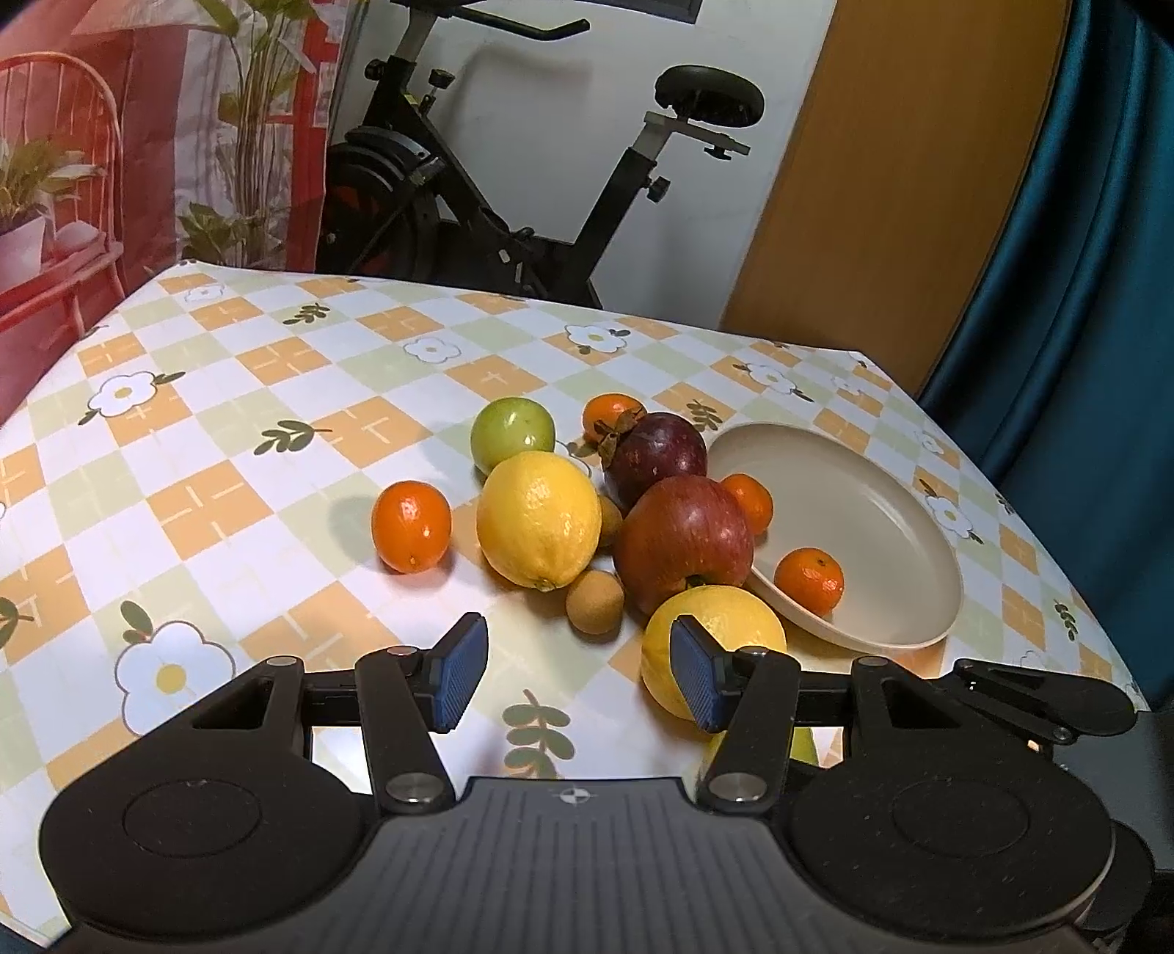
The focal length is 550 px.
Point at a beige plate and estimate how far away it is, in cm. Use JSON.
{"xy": [837, 501], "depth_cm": 36.6}
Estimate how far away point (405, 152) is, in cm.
96.8
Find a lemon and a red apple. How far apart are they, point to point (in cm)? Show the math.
Lemon: pixel (540, 518), depth ≈ 22.6 cm
Red apple: pixel (687, 534), depth ≈ 22.5 cm
Gap in the image plane ≈ 6.1 cm
Depth gap = 22.6 - 22.5 = 0.1 cm
Total distance = √(gap in the image plane² + depth gap²) = √(6.1² + 0.1²) = 6.1 cm
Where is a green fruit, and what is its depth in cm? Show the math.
Position in the image: (511, 425)
Edge pixels: (471, 445), (550, 415)
Apparent span = √((550 - 471)² + (445 - 415)²) = 85 px
Physical span ≈ 4.5 cm
Depth = focal length × physical span / apparent span = 550 × 4.5 / 85 = 29.1 cm
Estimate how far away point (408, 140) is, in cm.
96.6
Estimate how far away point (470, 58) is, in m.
1.053
